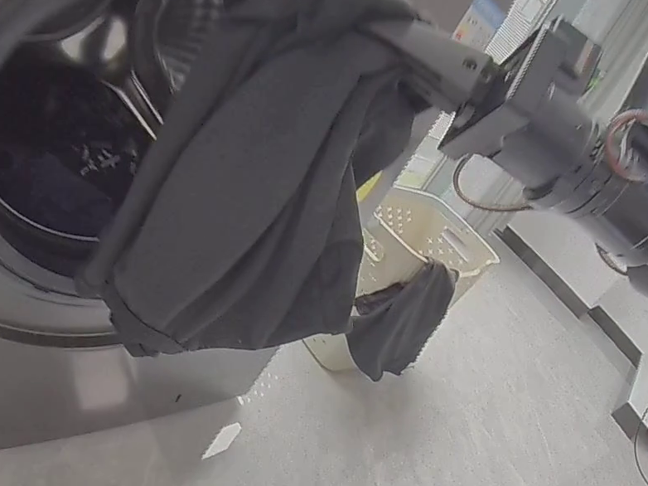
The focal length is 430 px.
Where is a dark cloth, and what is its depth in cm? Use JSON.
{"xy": [395, 323], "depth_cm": 77.9}
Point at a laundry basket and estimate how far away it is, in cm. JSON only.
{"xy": [395, 247], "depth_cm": 77.5}
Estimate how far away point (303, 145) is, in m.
0.23
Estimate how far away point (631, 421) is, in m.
1.48
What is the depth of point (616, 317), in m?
2.24
